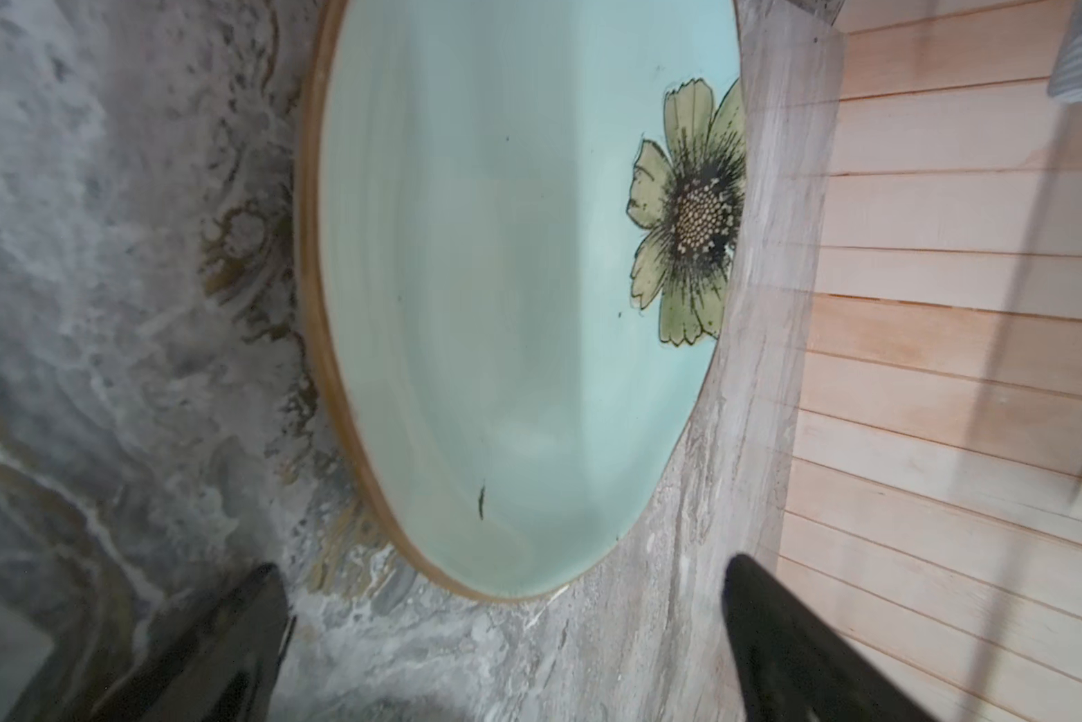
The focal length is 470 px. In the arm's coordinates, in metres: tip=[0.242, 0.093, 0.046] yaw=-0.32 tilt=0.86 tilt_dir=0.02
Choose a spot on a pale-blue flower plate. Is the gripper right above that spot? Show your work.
Pale-blue flower plate: pixel (500, 253)
Going straight down, the gripper lands at: (453, 557)
Offset right in the picture: about 0.033 m
Offset up in the picture: about 0.060 m
Picture right, in the arm's axes = (cos(yaw), sin(yaw)) = (cos(-0.32), sin(-0.32)) = (0.949, -0.315)
Picture up, in the arm's axes = (-sin(yaw), cos(yaw)) = (0.315, 0.949)
Move = offset right * picture right + offset up * picture up = 0.033 * (0.949, -0.315) + 0.060 * (0.315, 0.949) = (0.050, 0.047) m
Goal = tip + move = (0.242, 0.093) + (0.050, 0.047) = (0.292, 0.140) m
Length of the move = sqrt(0.050^2 + 0.047^2) = 0.069 m
Lined up (within 0.02 m)? 0.069 >= 0.02, so no
